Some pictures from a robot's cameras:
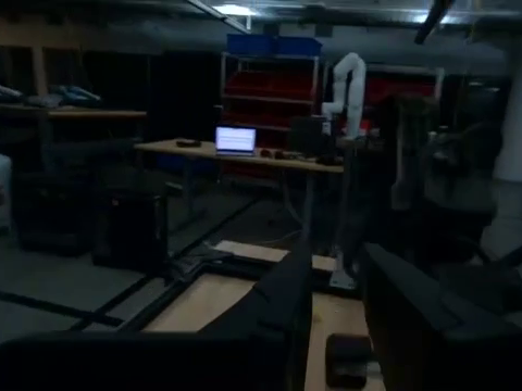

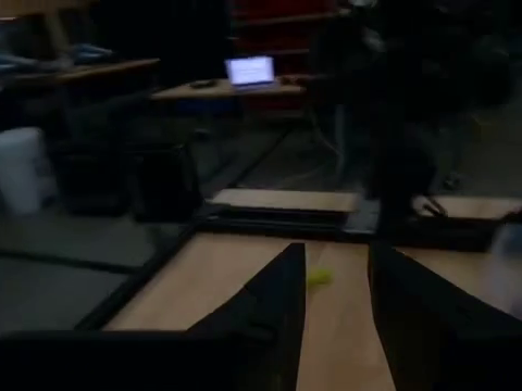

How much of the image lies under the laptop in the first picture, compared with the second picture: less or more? less
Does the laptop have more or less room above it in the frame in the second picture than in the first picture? less
